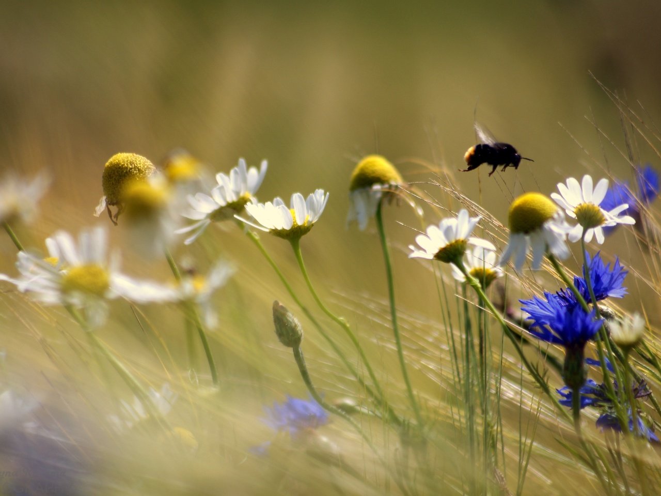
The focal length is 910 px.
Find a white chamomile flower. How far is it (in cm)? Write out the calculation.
Location: (223, 198)
Edges: (177, 233), (266, 163)
Size in the image = sqrt((266 - 177)**2 + (233 - 163)**2) = 113 px
True size ~ 3.1 cm
Distance = focal length * true size / size in the image = 910 * 3.1 / 113 = 25.0 cm
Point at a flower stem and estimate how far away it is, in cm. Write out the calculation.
Location: (394, 313)
Edges: (379, 202), (420, 428)
Size in the image = sqrt((420 - 379)**2 + (428 - 202)**2) = 230 px
True size ~ 5.9 cm
Distance = focal length * true size / size in the image = 910 * 5.9 / 230 = 23.3 cm
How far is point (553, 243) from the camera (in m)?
0.21
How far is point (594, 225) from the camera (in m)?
0.22
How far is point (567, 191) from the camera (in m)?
0.22
